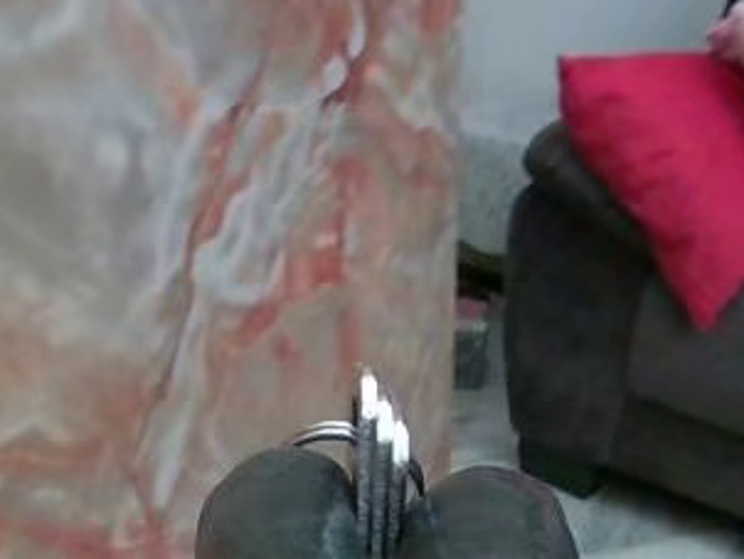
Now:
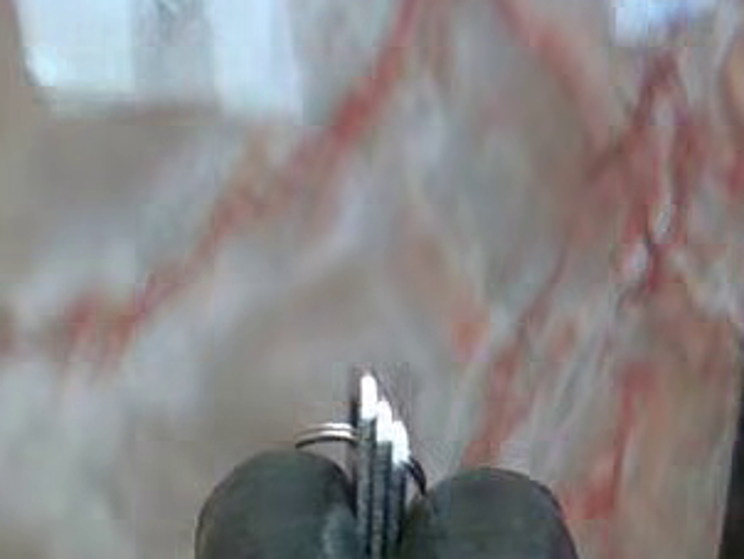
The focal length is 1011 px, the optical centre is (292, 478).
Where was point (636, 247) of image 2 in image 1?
[334, 60]
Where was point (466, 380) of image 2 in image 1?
[188, 145]
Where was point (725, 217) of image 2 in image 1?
[420, 48]
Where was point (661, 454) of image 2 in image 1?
[383, 240]
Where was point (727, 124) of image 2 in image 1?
out of view
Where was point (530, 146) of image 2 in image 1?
out of view
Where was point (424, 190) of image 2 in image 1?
out of view
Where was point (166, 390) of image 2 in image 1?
out of view
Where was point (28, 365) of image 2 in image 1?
out of view
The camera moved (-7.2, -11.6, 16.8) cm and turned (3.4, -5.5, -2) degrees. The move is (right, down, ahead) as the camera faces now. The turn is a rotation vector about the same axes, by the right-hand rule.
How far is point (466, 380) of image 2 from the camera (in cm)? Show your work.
Same point in image 1: (188, 145)
Lens distortion: small
Without the rotation = (188, 145) rotated by (-3.4, 5.5, 2) degrees = (297, 210)
Shift in y = 210 - 380 = -170 px
Pixels from centre = 210 - 478 = -268 px
Depth = (focal length * move down - pixels from centre * move ahead) / shift = (1011 * (-11.6) - (-268) * 16.8) / (-170) = (-11727.6 - (-4502.4)) / (-170) = -7225.2 / (-170) = 42.5 cm
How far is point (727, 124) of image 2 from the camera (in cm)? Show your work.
Same point in image 1: out of view, so can't triangulate
Estimated depth: about 52.3 cm
